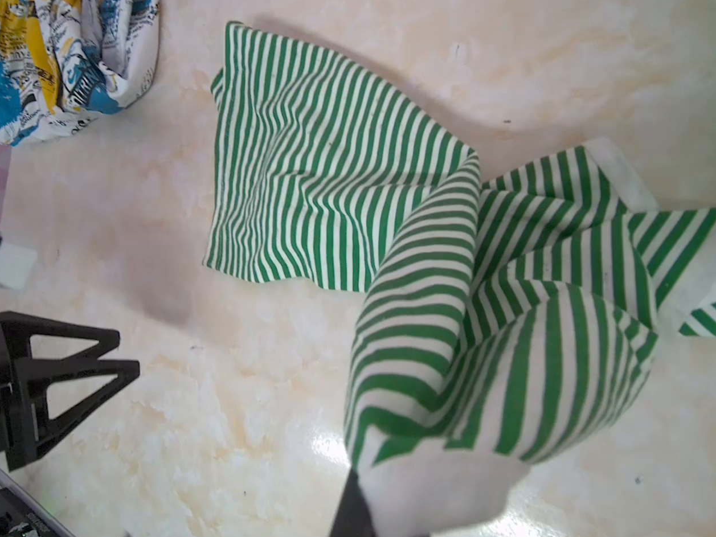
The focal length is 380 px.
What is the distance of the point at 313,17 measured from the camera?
324 mm

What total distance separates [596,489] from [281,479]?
0.225 meters

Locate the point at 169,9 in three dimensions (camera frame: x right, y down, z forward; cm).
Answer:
(-20.4, -26.5, 41.9)

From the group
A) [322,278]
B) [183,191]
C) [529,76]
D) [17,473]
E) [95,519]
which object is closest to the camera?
[529,76]

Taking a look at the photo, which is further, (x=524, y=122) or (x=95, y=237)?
(x=95, y=237)

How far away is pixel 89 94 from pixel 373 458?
0.465 metres

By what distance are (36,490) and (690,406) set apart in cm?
65.7

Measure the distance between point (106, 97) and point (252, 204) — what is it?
0.209 metres

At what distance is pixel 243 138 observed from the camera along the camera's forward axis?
1.142 feet

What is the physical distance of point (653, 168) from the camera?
0.674 feet

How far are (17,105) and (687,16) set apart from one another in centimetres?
70.3

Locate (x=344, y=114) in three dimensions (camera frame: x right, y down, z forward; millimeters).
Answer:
(-9, -109, 288)

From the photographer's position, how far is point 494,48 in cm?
25.0

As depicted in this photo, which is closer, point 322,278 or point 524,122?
point 524,122

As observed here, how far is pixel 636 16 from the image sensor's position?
21.2cm

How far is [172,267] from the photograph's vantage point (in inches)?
15.46

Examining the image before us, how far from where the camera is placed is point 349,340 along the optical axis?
0.293 metres

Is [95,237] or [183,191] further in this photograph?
[95,237]

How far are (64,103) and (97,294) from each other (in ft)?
0.633

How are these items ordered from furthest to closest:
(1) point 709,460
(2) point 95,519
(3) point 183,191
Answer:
(2) point 95,519 → (3) point 183,191 → (1) point 709,460

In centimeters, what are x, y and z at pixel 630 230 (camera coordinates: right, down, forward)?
(14.4, -1.9, 19.5)

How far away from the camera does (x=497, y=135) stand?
0.247 m

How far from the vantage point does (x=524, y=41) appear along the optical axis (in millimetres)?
241
